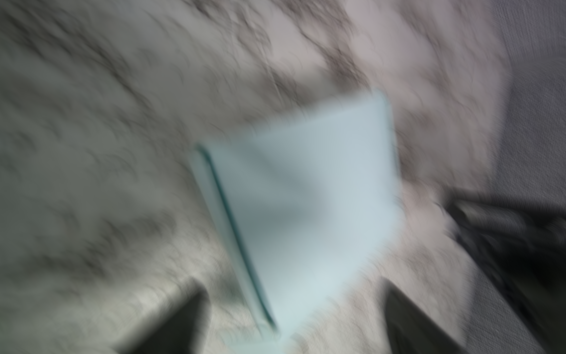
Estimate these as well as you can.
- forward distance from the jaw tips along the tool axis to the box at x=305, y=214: 39 mm.
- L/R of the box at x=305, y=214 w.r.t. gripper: Right.
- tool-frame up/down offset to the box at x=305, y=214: Up: 16 mm.
